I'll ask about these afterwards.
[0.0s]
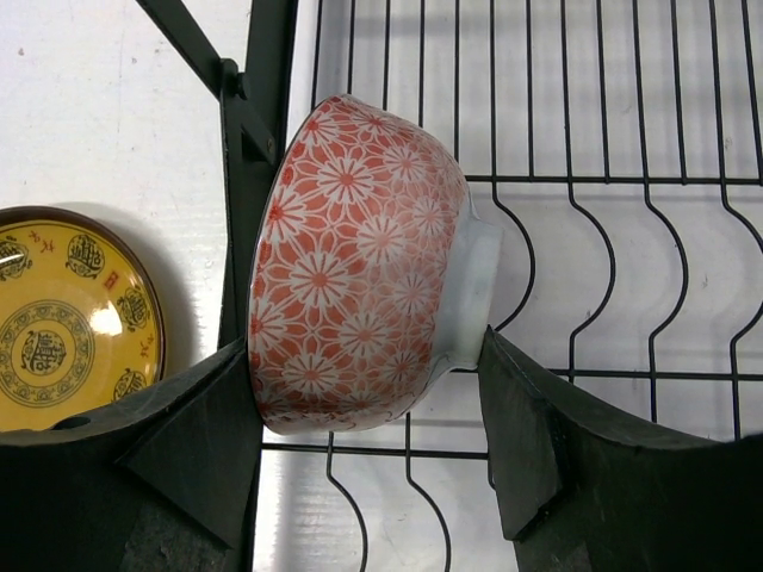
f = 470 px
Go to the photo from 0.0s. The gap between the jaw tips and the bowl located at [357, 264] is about 1.7 inches.
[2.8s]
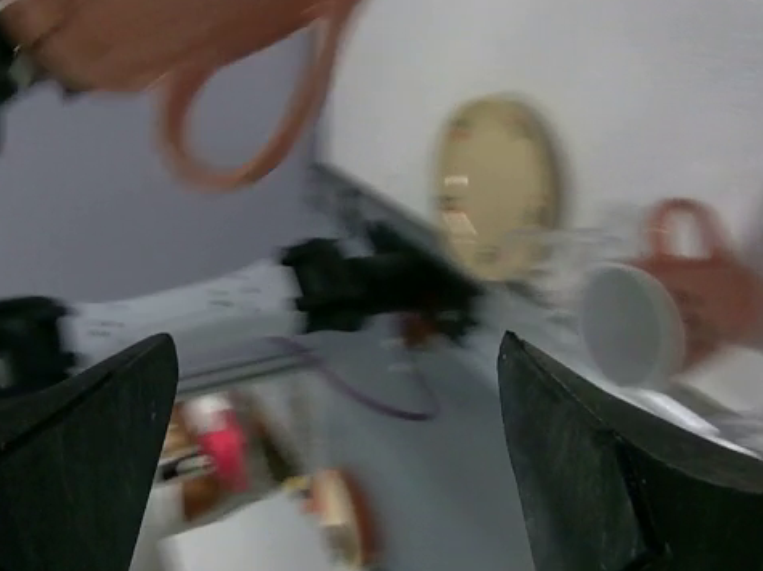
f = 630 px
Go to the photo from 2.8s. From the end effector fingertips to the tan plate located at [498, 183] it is 16.0 inches.
